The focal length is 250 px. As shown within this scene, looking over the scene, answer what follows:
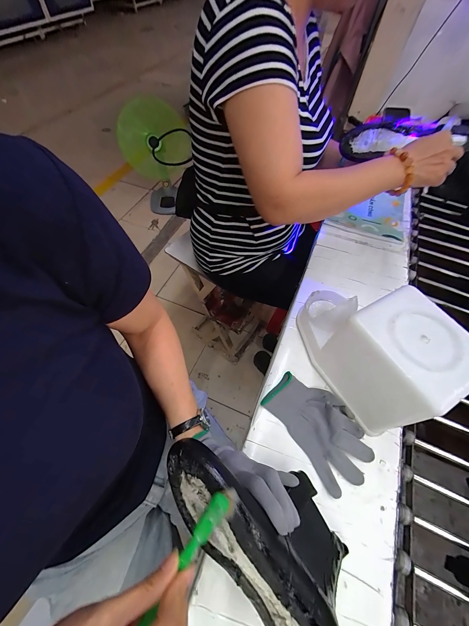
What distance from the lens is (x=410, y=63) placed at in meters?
0.718

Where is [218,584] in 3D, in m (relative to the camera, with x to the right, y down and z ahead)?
(-0.020, 0.342, 0.314)

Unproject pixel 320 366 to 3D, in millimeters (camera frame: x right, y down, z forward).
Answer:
(156, 97, 449)

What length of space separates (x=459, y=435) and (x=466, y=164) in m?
0.806

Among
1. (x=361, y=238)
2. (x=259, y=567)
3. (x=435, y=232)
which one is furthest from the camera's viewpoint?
(x=435, y=232)

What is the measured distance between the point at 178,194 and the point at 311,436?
2.151ft

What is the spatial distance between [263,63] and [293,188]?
0.520 ft

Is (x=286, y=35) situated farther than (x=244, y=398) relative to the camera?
No

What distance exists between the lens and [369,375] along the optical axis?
1.188 ft

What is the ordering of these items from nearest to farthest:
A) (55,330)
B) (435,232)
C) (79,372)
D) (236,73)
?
(55,330) < (79,372) < (236,73) < (435,232)

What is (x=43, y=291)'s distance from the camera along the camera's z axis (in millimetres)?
149

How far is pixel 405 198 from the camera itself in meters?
0.725

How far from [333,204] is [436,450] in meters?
0.460

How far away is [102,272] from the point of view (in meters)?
0.174

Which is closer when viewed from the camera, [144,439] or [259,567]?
[259,567]

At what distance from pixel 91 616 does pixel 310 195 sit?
0.494 m

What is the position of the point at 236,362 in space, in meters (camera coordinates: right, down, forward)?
(0.013, 0.254, 1.280)

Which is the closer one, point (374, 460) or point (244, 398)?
point (374, 460)

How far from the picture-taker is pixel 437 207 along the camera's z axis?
2.740 ft

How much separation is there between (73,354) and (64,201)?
0.333ft

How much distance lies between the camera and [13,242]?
0.133 meters

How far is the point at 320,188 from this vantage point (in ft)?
1.220

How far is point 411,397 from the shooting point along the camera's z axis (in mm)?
301
